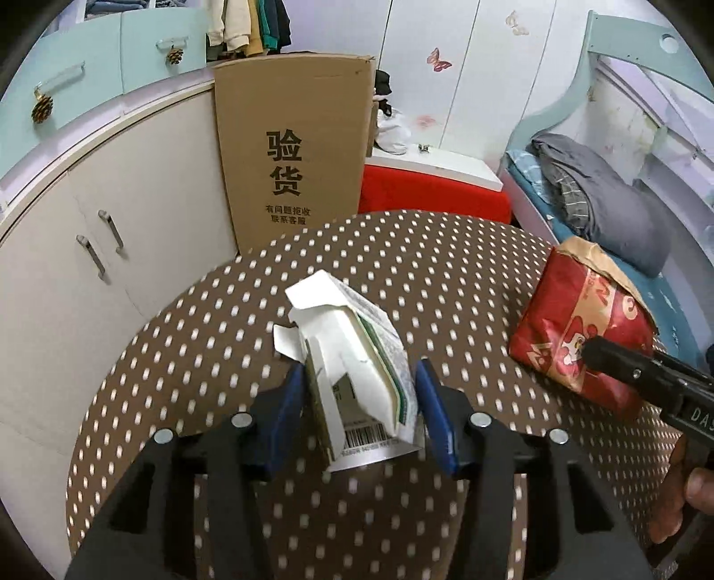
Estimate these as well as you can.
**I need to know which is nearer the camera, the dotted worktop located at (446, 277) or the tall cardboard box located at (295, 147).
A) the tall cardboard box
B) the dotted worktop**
B)

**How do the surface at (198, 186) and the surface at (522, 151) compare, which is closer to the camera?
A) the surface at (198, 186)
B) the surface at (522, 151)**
A)

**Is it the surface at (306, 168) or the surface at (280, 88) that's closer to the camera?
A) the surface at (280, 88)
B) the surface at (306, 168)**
A)

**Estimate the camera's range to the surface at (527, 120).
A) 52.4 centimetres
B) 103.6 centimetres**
B)

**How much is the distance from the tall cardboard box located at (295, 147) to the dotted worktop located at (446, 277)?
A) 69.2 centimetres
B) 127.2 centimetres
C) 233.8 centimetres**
A)

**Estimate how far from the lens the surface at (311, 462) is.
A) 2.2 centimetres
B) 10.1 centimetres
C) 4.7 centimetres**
B)

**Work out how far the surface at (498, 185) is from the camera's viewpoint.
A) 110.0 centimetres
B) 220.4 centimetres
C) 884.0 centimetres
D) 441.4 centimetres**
A)

